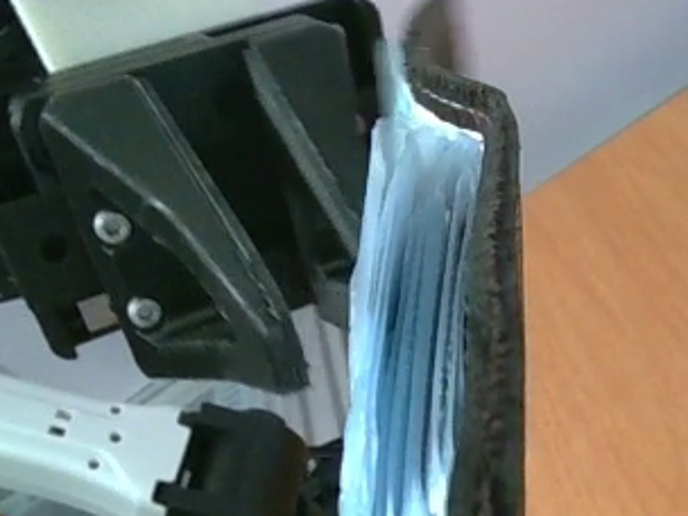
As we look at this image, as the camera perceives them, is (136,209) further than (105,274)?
No

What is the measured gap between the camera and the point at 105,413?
0.486 metres

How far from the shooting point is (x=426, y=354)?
0.071m

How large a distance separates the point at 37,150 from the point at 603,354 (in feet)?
1.440

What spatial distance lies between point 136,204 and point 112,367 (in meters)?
0.687

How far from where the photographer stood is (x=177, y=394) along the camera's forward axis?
0.808 meters

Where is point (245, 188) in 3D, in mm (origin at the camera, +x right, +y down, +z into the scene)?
(-22, -15, 208)

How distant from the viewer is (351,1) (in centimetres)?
22.6

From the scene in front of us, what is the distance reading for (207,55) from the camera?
19.3 centimetres

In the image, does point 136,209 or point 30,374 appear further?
point 30,374

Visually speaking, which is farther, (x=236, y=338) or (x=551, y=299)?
(x=551, y=299)

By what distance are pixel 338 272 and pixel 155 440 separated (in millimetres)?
307

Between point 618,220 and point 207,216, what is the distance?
1.713ft

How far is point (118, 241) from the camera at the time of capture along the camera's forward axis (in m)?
0.190

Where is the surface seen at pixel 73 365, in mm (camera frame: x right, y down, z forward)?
(-240, 97, 813)

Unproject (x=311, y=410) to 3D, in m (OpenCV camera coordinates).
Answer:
(-0.025, 0.120, 0.696)

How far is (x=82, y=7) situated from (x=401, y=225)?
0.455 feet

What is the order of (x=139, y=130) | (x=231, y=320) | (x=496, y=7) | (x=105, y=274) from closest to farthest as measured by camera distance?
(x=231, y=320)
(x=139, y=130)
(x=105, y=274)
(x=496, y=7)

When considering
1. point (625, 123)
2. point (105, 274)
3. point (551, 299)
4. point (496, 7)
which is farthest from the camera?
point (625, 123)

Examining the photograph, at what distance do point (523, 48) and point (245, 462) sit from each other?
0.417m

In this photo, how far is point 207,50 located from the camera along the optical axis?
0.193m

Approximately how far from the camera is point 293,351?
0.145 metres

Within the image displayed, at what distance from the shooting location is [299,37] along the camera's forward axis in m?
0.195
